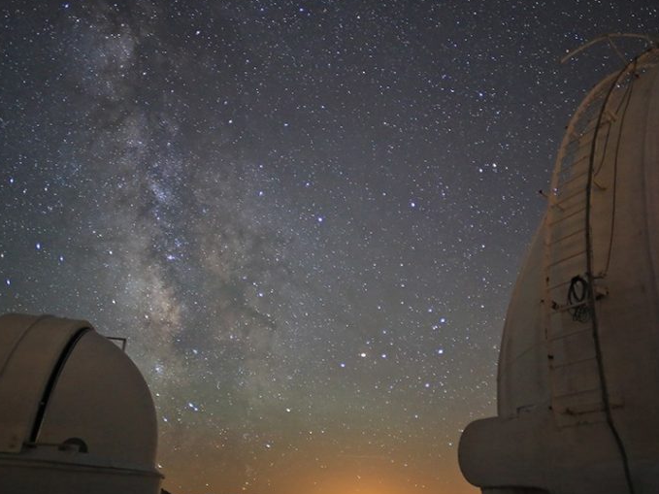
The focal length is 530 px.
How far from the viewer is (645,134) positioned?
6619 mm

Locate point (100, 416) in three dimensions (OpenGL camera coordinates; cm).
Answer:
(-567, -420, -1351)

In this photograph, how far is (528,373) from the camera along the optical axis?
725 cm

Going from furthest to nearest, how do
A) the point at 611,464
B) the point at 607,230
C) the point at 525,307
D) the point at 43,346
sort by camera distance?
the point at 43,346 → the point at 525,307 → the point at 607,230 → the point at 611,464

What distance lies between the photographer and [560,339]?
6410 mm

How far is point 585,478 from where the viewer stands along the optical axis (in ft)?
18.3

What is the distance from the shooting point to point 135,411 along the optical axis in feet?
47.6

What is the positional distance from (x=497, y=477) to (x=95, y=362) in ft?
37.0

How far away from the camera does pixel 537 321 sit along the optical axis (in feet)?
24.4

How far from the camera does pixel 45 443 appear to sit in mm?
12429

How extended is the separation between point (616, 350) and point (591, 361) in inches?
12.0

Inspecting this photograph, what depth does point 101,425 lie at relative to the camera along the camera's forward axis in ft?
44.2

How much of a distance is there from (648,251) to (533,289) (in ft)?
7.14

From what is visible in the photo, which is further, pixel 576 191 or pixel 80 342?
pixel 80 342

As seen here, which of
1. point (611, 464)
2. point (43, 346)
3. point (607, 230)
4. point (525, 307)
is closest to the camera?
point (611, 464)

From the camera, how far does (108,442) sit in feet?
44.2

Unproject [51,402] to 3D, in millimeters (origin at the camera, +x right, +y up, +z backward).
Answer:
(-6580, -3670, -12955)

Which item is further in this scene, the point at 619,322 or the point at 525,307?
the point at 525,307

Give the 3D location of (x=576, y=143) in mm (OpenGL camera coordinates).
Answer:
(3968, 1675, -8306)

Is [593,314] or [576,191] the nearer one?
[593,314]

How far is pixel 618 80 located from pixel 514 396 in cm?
514

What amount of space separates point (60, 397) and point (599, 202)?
12.5 meters

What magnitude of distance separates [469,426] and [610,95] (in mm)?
5313
